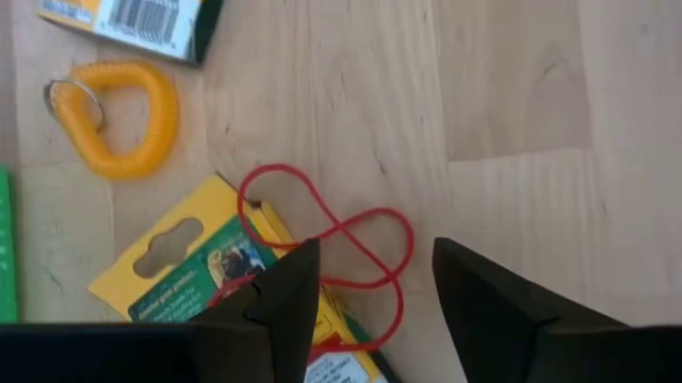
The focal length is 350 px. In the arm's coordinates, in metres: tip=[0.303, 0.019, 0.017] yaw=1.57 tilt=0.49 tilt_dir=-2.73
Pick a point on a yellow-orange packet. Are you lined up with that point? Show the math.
Yellow-orange packet: at (197, 279)
Where the gripper would land: (382, 247)
Gap right in the image ≈ -0.069 m
Gap up in the image ≈ -0.012 m
Image right, in the arm's axes = (cos(yaw), sin(yaw)) = (cos(1.57), sin(1.57)) = (0.001, 1.000)
Image up, in the arm's axes = (-sin(yaw), cos(yaw)) = (-1.000, 0.001)
Move = gap right × image right + gap up × image up = -0.069 × (0.001, 1.000) + (-0.012) × (-1.000, 0.001) = (0.012, -0.069) m
Target = tip + move = (0.303, 0.019) + (0.012, -0.069) = (0.315, -0.050) m
Distance to move = √(0.012² + (-0.069)²) = 0.070 m
Lined up (within 0.02 m)? 0.070 ≥ 0.02, so no
